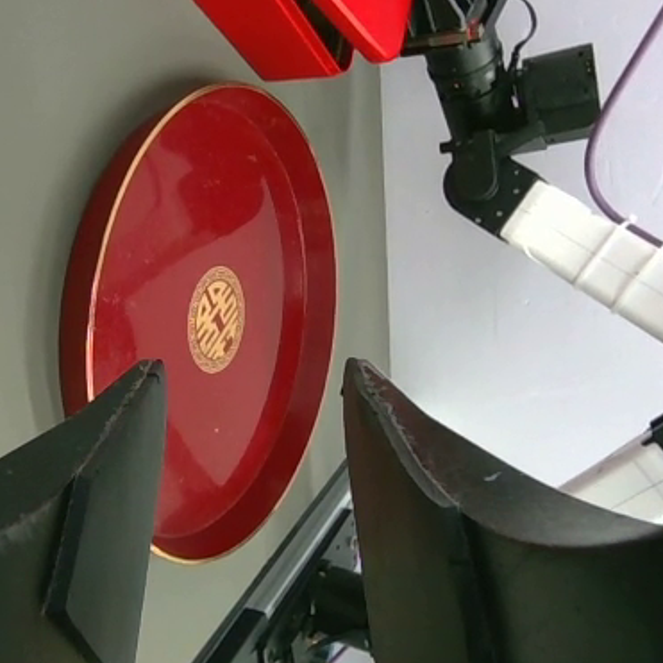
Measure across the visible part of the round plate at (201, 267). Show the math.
True size ≈ 28.5 cm
Edge pixels: (198, 92), (198, 560)
Apparent size = 560 - 92 = 468 px
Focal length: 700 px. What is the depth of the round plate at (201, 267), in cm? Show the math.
Distance = focal length × true size / apparent size = 700 × 28.5 / 468 = 42.6 cm
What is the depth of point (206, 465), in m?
0.47
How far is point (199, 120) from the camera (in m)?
0.42
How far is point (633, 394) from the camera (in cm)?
74.4
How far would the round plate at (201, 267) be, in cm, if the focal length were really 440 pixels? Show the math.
Distance = focal length × true size / apparent size = 440 × 28.5 / 468 = 26.8 cm
